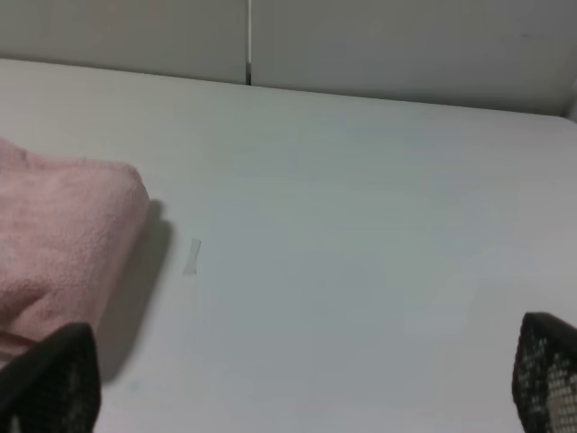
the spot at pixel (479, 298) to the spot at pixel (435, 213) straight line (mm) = 104
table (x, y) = (361, 226)
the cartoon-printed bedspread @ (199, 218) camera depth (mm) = no cartoon-printed bedspread in view
